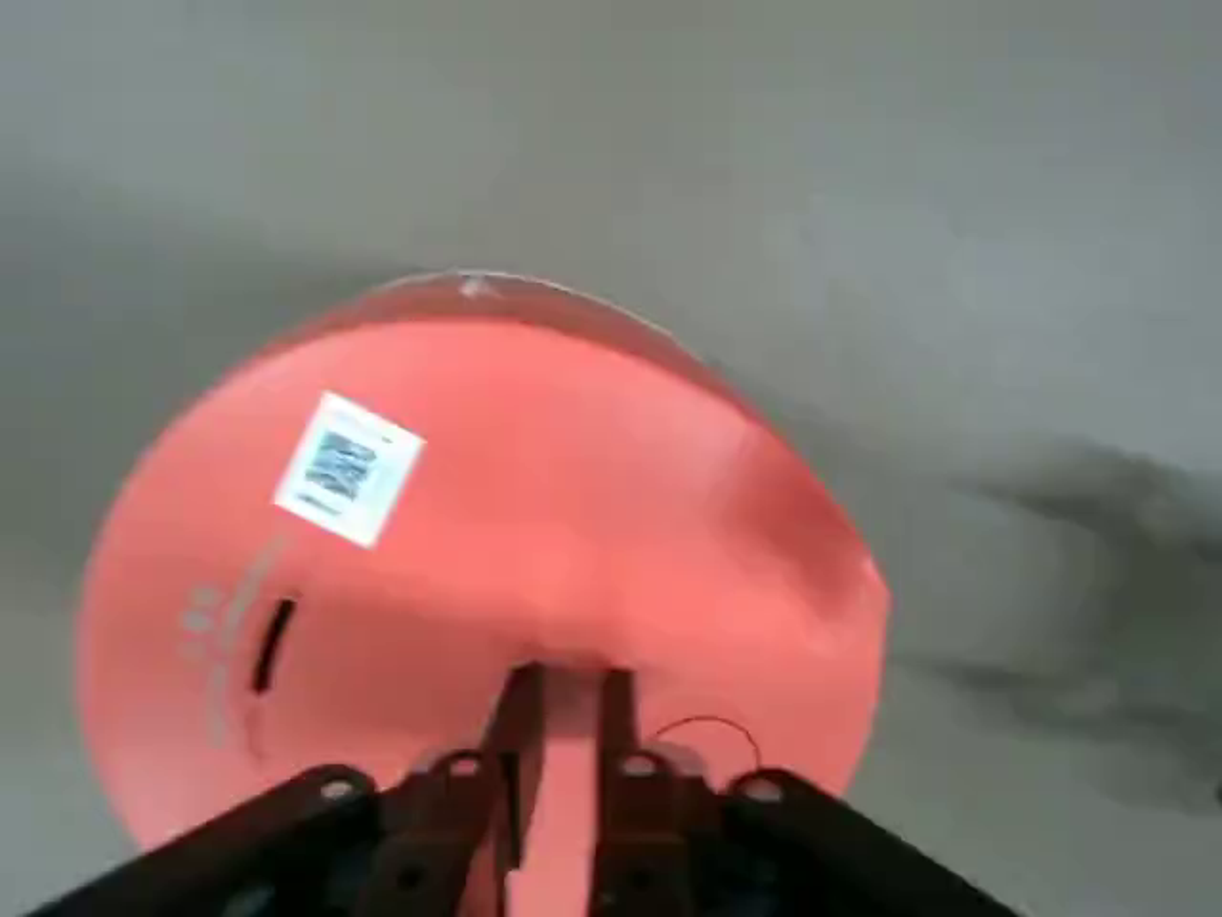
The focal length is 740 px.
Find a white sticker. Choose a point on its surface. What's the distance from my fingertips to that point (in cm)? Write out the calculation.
Where the fingertips would meet: pixel (575, 709), depth ~ 15.6 cm
White sticker: pixel (354, 457), depth ~ 14.4 cm
Ahead = object depth - fingertip depth = 14.4 - 15.6 = -1.2 cm
Right of the fingertips ~ -4.3 cm
Down from the fingertips ~ -5.3 cm
Distance = sqrt(ahead**2 + right**2 + down**2) = sqrt((-1.2)**2 + (-4.3)**2 + (-5.3)**2) = 6.9 cm
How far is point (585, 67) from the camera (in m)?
0.298
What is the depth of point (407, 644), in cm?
15.4
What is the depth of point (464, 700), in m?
0.158
